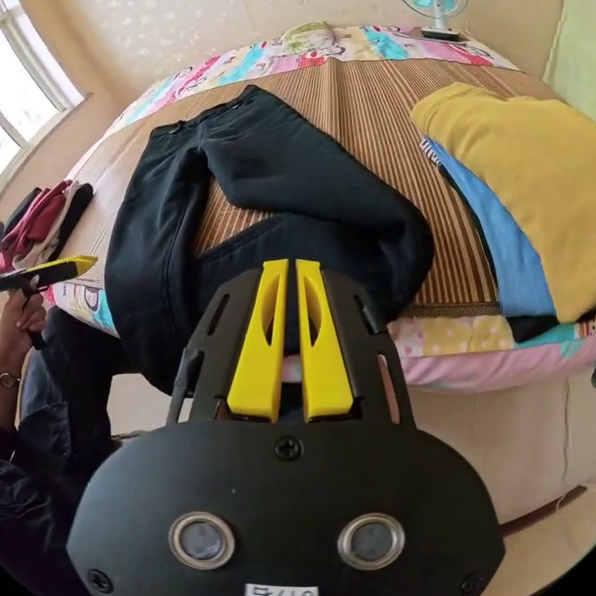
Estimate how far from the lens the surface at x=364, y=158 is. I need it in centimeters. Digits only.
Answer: 30.5
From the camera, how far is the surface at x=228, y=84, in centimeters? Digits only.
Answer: 58.3
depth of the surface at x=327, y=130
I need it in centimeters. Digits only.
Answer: 34.6
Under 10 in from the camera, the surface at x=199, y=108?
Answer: no
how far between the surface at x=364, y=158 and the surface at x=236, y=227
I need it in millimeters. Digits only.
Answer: 219
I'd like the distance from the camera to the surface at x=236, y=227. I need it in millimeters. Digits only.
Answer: 291
